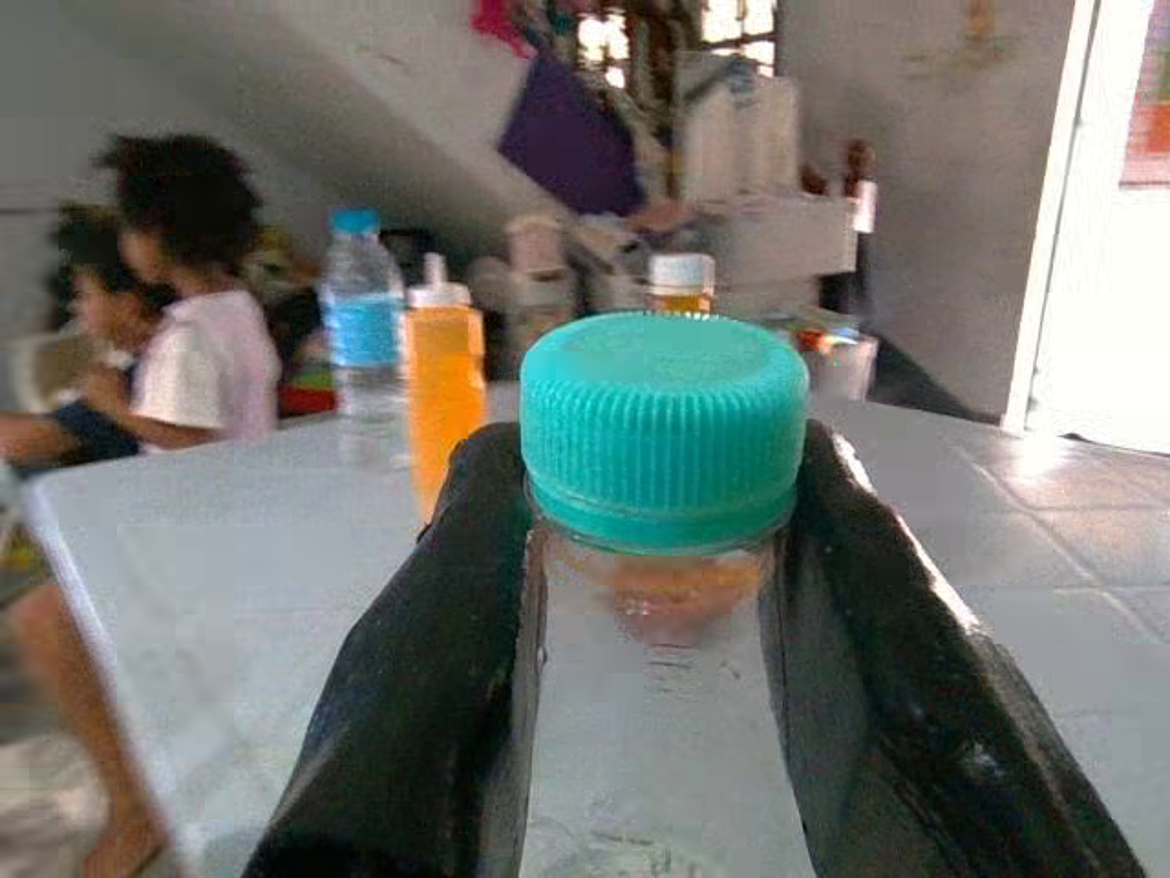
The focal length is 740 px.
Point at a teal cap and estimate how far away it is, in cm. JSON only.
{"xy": [664, 425], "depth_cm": 6.4}
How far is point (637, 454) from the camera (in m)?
0.07
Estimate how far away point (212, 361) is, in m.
1.06
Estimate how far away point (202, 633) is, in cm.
40.3
